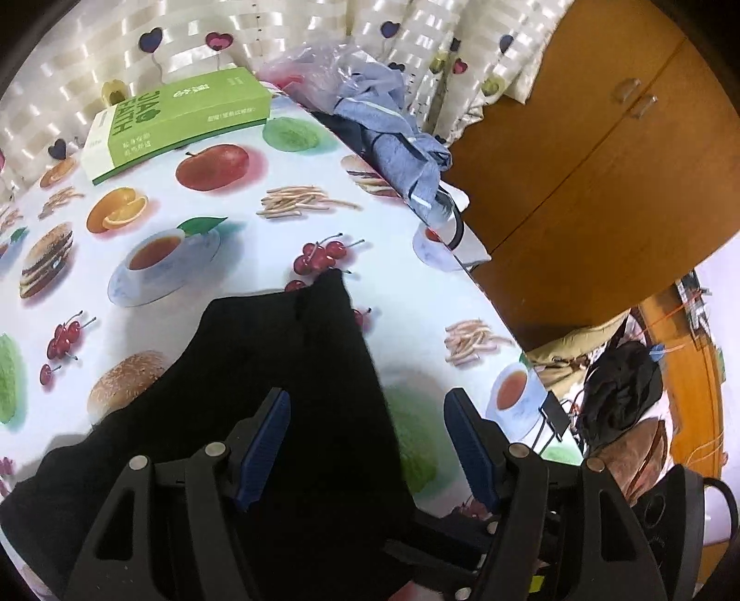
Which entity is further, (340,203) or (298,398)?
(340,203)

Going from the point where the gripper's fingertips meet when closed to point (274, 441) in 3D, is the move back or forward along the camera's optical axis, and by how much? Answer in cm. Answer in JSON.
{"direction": "back", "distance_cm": 4.2}

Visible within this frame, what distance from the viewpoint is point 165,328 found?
0.168 metres

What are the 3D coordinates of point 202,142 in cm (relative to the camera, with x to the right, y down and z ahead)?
(-19.0, -20.6, 24.5)

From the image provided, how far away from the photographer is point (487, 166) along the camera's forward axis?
0.710m

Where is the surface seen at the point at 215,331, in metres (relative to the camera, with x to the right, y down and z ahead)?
(-0.102, 0.009, 0.175)

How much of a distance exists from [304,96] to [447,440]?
0.549m

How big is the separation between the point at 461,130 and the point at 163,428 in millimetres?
893

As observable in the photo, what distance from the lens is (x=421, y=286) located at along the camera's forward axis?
0.239 m

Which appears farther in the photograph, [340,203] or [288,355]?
[340,203]

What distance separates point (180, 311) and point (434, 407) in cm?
20.1

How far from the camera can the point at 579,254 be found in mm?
614

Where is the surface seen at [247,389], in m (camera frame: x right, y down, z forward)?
(-0.072, 0.044, 0.160)

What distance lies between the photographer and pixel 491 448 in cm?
7.1

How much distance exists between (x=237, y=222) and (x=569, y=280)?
2.787 feet

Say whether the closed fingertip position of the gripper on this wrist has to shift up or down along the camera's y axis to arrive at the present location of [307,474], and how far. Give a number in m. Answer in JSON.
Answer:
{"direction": "down", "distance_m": 0.054}

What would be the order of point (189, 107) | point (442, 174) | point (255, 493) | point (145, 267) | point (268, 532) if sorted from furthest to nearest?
point (442, 174) → point (189, 107) → point (145, 267) → point (268, 532) → point (255, 493)

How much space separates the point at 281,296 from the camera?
0.199 metres

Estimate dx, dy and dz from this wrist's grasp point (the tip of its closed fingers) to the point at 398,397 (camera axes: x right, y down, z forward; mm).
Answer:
(24, 22, 66)

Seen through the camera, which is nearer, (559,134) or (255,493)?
(255,493)

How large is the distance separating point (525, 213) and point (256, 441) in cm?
87.2

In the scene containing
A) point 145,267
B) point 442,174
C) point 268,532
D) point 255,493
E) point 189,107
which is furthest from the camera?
point 442,174

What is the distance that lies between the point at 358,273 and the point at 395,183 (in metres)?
0.219

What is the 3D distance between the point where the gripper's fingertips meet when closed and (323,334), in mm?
73

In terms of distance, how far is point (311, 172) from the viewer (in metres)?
0.262

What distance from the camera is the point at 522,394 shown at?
0.755ft

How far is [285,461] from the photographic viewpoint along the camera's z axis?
0.146 m
